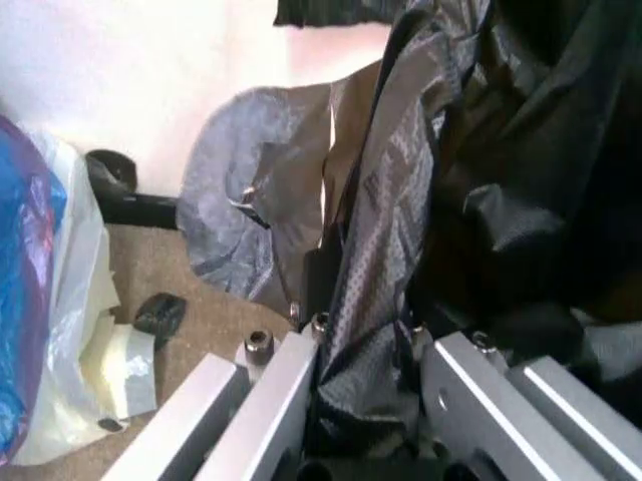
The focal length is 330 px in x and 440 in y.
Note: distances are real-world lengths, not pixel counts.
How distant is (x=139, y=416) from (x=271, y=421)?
0.416 m

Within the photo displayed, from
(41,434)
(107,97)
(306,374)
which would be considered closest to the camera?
(306,374)

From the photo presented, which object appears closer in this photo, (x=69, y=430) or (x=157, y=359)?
(x=69, y=430)

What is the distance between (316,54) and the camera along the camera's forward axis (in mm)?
355

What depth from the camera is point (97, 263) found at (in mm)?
402

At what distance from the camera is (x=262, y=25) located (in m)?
0.329

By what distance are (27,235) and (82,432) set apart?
0.164 metres

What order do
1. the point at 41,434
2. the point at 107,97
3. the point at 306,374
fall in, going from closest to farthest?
the point at 306,374, the point at 41,434, the point at 107,97

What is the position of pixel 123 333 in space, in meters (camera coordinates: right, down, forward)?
(-0.240, 0.084, 0.401)

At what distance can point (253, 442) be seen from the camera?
6.2cm

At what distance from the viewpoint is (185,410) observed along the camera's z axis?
0.069 meters

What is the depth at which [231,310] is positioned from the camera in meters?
0.486

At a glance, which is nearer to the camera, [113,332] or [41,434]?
[41,434]

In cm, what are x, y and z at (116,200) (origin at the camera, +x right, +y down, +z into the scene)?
(-30.2, -4.8, 48.7)

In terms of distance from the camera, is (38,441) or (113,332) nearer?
(38,441)

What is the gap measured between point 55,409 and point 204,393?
352mm

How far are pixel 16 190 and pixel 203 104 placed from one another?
0.621 feet

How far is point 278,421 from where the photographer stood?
0.067 metres

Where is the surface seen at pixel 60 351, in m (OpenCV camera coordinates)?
(-0.260, 0.082, 0.327)

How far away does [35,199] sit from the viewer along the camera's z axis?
12.52 inches

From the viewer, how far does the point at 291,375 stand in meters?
0.078

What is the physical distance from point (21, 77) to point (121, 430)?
1.079ft

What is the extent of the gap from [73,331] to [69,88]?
0.693 ft
